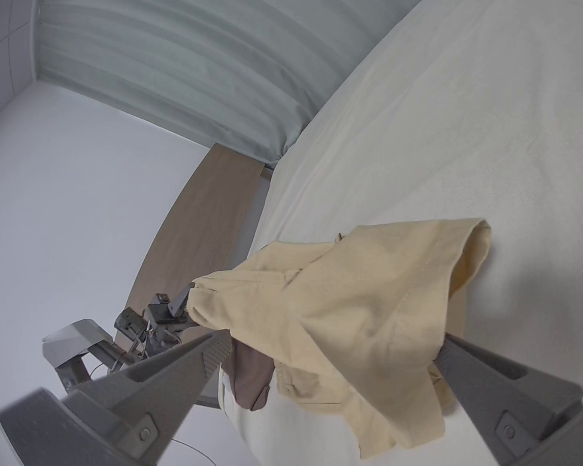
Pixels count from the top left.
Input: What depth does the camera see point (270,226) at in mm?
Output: 887
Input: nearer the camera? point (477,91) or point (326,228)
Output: point (477,91)
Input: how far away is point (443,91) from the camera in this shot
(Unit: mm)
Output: 234
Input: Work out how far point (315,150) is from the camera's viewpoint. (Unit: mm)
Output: 746
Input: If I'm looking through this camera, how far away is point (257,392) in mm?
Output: 402
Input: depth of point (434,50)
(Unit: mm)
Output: 284
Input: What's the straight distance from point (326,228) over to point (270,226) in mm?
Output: 486
